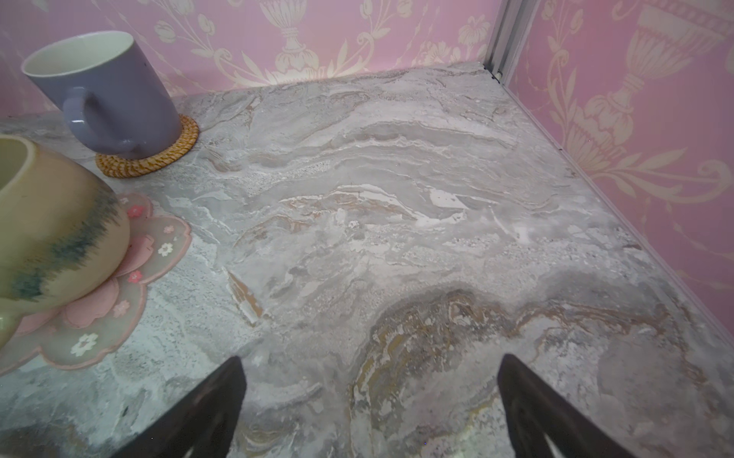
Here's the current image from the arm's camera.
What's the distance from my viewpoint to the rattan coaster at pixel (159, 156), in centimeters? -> Around 28.4 centimeters.
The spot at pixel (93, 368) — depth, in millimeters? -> 171 millimeters from the camera.
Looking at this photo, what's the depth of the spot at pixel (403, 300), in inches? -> The spot at pixel (403, 300) sits about 7.5 inches away.
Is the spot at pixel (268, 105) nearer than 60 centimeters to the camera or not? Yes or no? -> Yes.
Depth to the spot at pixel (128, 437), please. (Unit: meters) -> It's roughly 0.150 meters from the lens.
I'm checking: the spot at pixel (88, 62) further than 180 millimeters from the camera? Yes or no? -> Yes.
